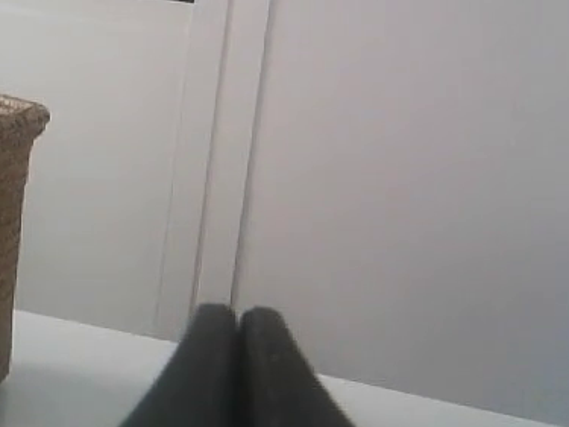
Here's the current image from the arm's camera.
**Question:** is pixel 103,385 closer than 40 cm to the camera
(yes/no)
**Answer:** no

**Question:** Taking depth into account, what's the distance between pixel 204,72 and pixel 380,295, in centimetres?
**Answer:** about 39.9 cm

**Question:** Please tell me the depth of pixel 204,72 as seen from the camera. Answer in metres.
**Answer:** about 1.062 m

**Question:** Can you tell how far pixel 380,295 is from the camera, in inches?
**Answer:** about 41.1 in

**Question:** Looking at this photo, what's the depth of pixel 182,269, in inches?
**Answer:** about 44.5 in

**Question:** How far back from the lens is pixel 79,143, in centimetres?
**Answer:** about 117.1 cm

